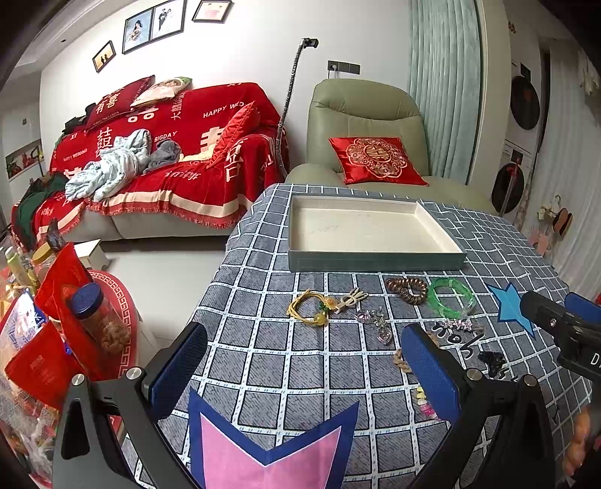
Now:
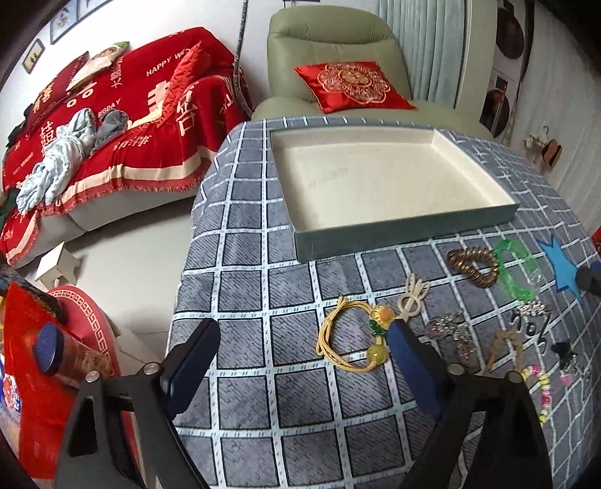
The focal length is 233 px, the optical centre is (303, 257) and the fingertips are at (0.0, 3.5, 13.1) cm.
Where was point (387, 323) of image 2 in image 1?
[330, 306]
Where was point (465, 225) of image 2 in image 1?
[412, 266]
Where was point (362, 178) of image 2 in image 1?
[347, 232]
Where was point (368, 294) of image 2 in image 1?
[325, 292]
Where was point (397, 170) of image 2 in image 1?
[375, 230]
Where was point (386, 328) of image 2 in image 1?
[329, 308]
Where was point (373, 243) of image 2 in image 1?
[338, 268]
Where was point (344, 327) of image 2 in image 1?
[306, 305]
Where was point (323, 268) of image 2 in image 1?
[303, 277]
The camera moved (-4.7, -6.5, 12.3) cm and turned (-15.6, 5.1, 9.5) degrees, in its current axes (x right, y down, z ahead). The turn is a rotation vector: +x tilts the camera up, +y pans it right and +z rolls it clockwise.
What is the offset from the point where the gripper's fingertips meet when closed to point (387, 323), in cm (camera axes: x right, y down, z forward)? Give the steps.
Match in image 1: (330, 306)
Lens distortion: small
Without the rotation = (330, 306) rotated by (15.6, -5.1, -9.5) degrees = (311, 239)
Shift in y = 239 − 323 = -84 px
Pixels from centre = 239 − 257 = -18 px
Depth = (focal length × move down − pixels from centre × move ahead) / shift = (233 × (-6.5) − (-18) × 12.3) / (-84) = (-1514.5 − (-221.4)) / (-84) = -1293.1 / (-84) = 15.4 cm
Right of the camera ≈ 6.0 cm
Down from the camera ≈ 4.7 cm
From the fingertips = (right, down, depth) − fingertips = (6.0, 4.7, 15.4) − (0.0, 3.5, 13.1) = (6.0, 1.2, 2.3) cm
Would the fingertips close on that exact spot? no
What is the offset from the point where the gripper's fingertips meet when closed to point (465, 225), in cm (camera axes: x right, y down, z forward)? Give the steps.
Match in image 1: (412, 266)
Lens distortion: too large to triangulate
Depth by eye ≈ 19.6 cm
Right of the camera ≈ 16.7 cm
Down from the camera ≈ -3.3 cm
From the fingertips = (right, down, depth) − fingertips = (16.7, -3.3, 19.6) − (0.0, 3.5, 13.1) = (16.7, -6.8, 6.5) cm
Would the fingertips close on that exact spot? no
